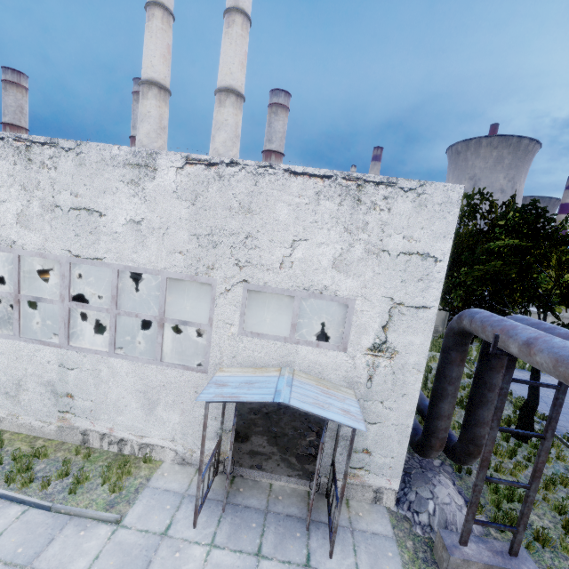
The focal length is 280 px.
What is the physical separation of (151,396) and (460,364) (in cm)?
794

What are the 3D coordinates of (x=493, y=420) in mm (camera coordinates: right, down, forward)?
(4042, 2617, 5492)

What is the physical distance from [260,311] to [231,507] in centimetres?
940

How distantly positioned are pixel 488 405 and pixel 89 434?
10.6m

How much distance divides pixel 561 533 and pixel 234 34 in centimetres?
3351

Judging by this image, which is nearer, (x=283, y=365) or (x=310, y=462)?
(x=283, y=365)

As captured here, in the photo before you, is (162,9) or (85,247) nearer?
(85,247)

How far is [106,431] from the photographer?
307 inches

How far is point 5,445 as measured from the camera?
24.8 feet

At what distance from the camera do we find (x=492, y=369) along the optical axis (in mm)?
7027

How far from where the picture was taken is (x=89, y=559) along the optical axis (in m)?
5.31

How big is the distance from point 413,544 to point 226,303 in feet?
22.8

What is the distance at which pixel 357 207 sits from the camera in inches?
251

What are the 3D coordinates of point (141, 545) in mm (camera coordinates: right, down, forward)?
(-2839, 5191, 5660)

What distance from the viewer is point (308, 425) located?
32.8 ft

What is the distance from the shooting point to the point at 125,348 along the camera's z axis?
46.2ft

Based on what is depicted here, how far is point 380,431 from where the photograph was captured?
7039 millimetres

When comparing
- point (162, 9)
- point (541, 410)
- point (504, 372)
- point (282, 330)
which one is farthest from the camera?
point (162, 9)

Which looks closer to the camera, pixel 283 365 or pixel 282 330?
pixel 283 365

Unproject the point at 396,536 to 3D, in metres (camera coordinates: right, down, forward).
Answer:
(2.59, 5.80, 6.54)

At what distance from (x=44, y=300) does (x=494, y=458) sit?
14.8m

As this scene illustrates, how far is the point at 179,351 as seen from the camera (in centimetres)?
1452

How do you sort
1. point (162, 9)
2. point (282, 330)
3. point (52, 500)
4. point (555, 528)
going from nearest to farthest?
point (52, 500), point (555, 528), point (282, 330), point (162, 9)
